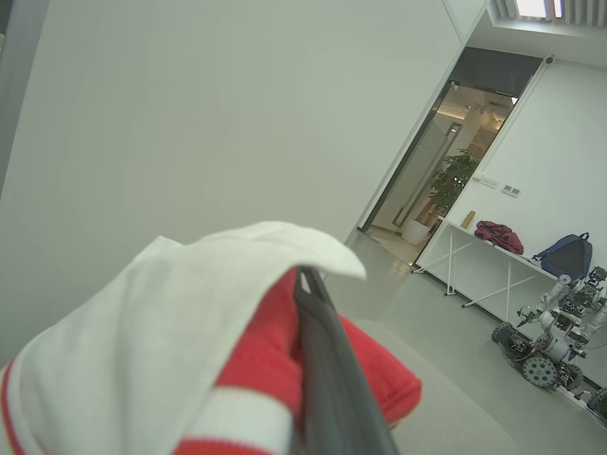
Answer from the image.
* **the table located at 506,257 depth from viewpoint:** 3305 mm
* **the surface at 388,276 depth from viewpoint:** 3220 mm
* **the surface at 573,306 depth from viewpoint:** 2643 mm
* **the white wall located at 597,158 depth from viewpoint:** 2905 mm
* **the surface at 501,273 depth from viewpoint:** 3321 mm
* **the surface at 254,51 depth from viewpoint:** 583 mm
